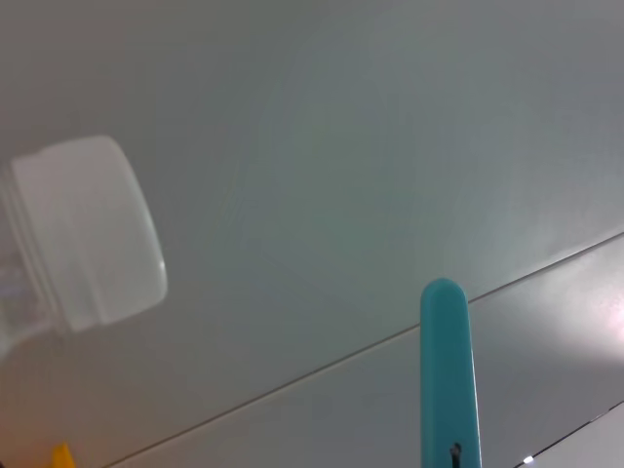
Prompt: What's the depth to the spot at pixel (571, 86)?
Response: ~592 mm.

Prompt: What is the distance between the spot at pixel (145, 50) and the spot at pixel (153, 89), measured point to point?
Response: ~25 mm.

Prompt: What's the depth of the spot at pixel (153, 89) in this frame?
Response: ~389 mm.

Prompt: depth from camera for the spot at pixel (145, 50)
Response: ~377 mm.

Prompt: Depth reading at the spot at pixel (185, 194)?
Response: ~432 mm.

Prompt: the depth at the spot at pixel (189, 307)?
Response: ~477 mm.

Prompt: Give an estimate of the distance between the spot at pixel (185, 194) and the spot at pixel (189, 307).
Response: ~99 mm.

